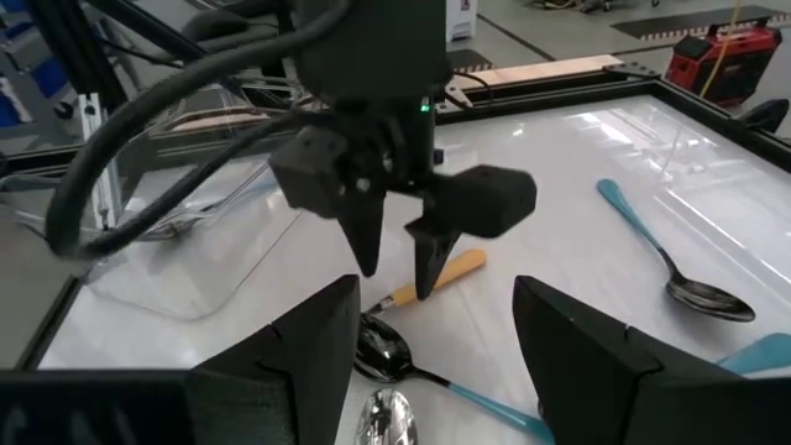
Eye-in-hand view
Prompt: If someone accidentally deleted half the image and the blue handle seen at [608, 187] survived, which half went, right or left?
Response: left

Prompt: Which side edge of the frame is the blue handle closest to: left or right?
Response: right

